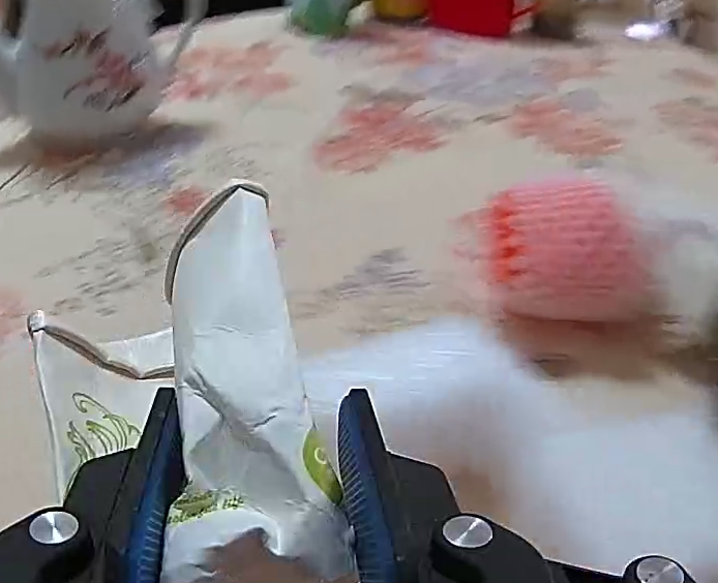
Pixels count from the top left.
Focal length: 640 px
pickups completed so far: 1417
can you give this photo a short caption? a gripper holds something white and crumpled over a table with a flowery cover.
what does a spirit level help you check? it helps you check whether a surface is perfectly horizontal or vertical.
What's the depth to the crumpled white wrapper at (236, 389)? Roughly is fine. around 11 centimeters
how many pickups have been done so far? 1417 pickups
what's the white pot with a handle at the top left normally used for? it's normally used for holding and pouring drinks like tea.
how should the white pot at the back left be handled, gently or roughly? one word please gently
Please estimate how far the crumpled white wrapper at (236, 389) lies from the floral tabletop at (13, 296). Roughly is fine. around 26 centimeters
